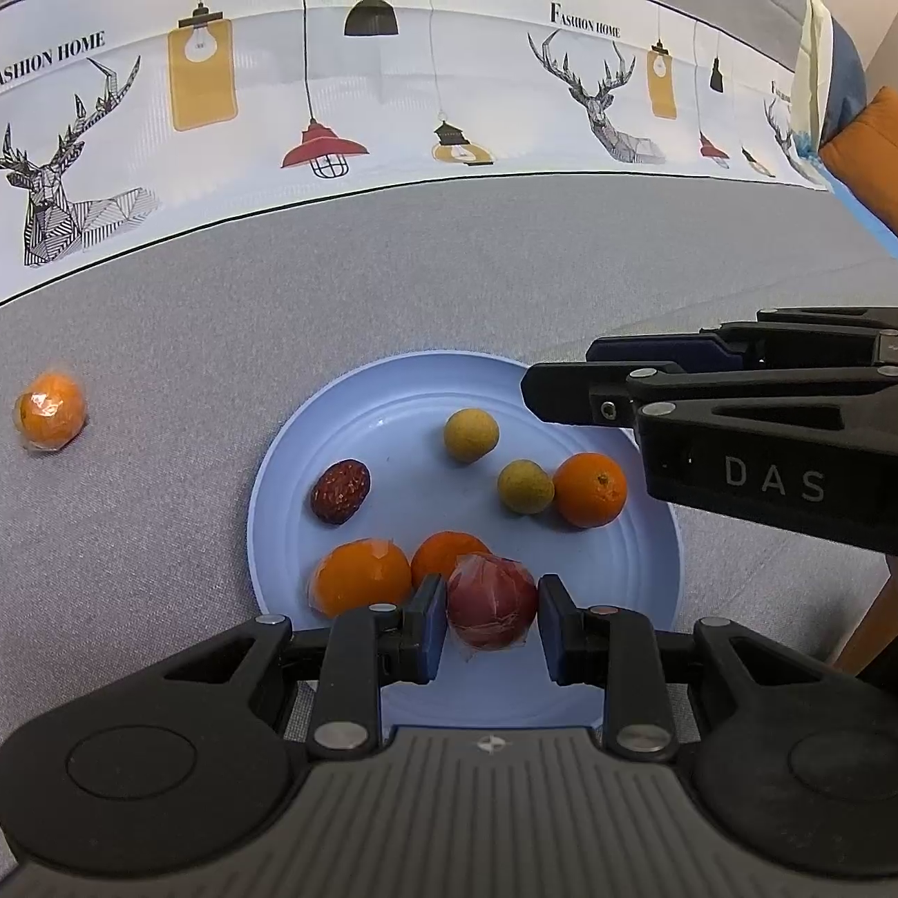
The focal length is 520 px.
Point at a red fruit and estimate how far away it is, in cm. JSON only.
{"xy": [489, 593], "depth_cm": 13.7}
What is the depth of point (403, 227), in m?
0.361
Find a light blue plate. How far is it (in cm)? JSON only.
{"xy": [381, 416], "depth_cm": 25.9}
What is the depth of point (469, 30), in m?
0.410
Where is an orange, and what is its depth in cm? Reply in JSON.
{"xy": [588, 481], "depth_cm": 24.4}
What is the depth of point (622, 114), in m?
0.565
